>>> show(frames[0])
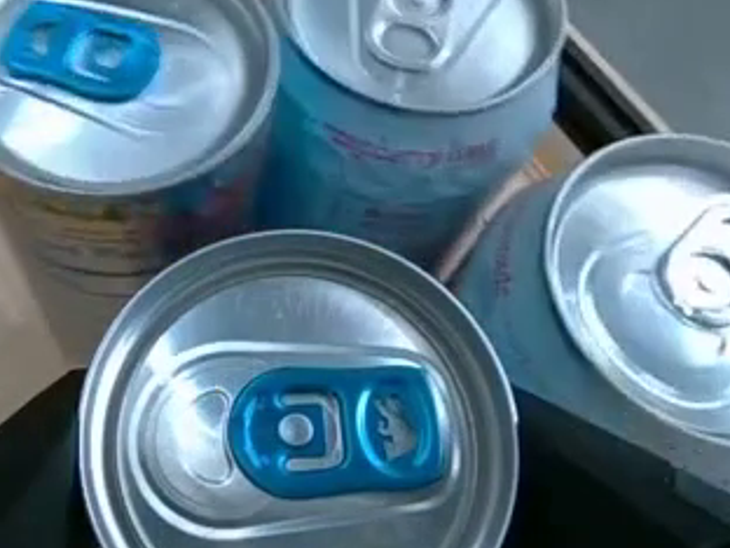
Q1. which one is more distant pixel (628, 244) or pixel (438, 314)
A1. Pixel (628, 244).

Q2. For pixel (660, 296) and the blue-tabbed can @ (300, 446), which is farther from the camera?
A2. Pixel (660, 296).

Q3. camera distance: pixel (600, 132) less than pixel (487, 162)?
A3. No.

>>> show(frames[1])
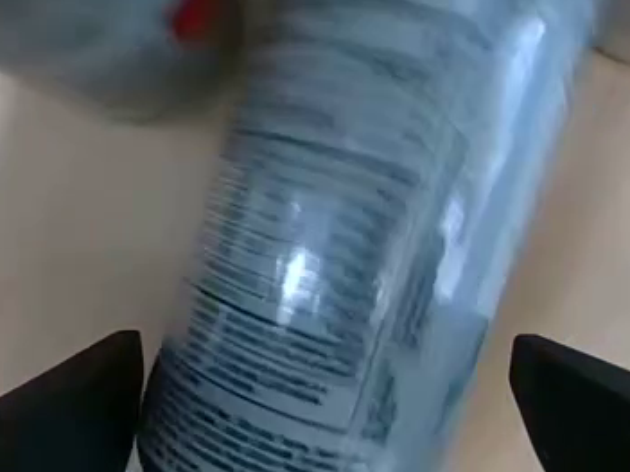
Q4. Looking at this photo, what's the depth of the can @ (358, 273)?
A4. About 0.080 m.

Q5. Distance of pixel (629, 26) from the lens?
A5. About 0.124 m.

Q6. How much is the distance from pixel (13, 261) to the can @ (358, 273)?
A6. About 0.103 m.

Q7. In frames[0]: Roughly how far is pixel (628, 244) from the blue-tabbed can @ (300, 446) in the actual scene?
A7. About 0.071 m.

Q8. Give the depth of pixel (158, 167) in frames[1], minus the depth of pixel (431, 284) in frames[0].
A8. 0.044 m.

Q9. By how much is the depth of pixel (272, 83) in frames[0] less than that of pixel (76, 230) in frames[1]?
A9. 0.023 m.

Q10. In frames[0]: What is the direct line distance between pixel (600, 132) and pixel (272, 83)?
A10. About 0.251 m.

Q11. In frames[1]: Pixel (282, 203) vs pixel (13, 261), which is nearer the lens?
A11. Pixel (282, 203).

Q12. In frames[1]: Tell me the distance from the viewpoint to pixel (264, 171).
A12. About 0.084 m.

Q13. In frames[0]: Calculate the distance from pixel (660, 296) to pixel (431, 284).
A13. About 0.050 m.

